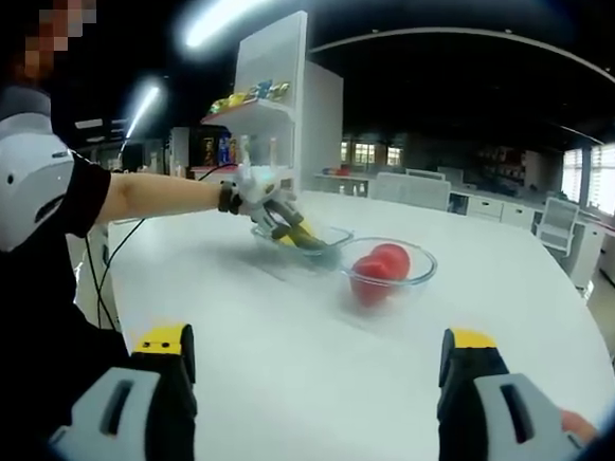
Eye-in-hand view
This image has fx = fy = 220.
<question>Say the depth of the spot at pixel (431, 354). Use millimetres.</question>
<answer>206 millimetres</answer>
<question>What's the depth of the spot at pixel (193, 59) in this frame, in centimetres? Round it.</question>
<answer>260 centimetres</answer>
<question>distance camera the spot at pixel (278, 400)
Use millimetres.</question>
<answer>166 millimetres</answer>
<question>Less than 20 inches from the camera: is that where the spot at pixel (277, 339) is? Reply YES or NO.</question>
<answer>YES</answer>
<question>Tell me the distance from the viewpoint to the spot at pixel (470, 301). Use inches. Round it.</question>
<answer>11 inches</answer>
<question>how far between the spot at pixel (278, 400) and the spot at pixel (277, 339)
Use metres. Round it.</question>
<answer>0.09 metres</answer>
